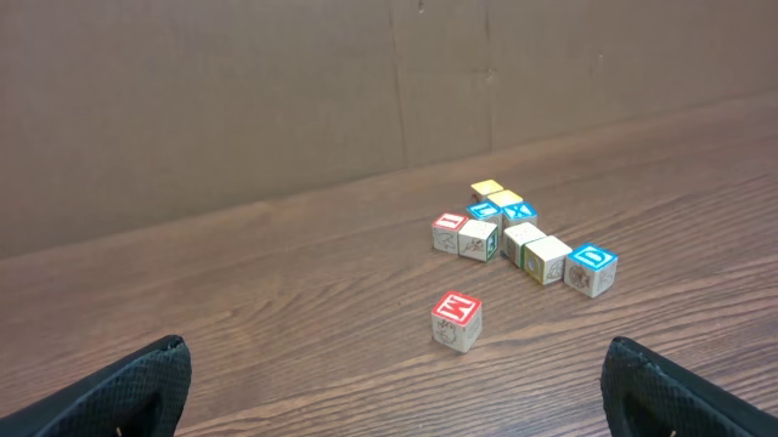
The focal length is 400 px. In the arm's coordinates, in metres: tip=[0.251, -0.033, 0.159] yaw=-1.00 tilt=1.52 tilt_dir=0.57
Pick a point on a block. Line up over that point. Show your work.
Block: pixel (457, 323)
Where the gripper would land: below the picture
Offset right in the picture ≈ 0.033 m
Offset up in the picture ≈ 0.152 m
Picture right, in the arm's axes = (cos(yaw), sin(yaw)) = (cos(-1.00), sin(-1.00)) = (0.540, -0.841)
Picture up, in the arm's axes = (-sin(yaw), cos(yaw)) = (0.841, 0.540)
Move = offset right × picture right + offset up × picture up = 0.033 × (0.540, -0.841) + 0.152 × (0.841, 0.540) = (0.146, 0.054) m
Goal = tip + move = (0.251, -0.033) + (0.146, 0.054) = (0.397, 0.021) m
Length of the move = √(0.146² + 0.054²) = 0.156 m
Lined up before the move (within 0.02 m)? 0.156 ≥ 0.02, so no
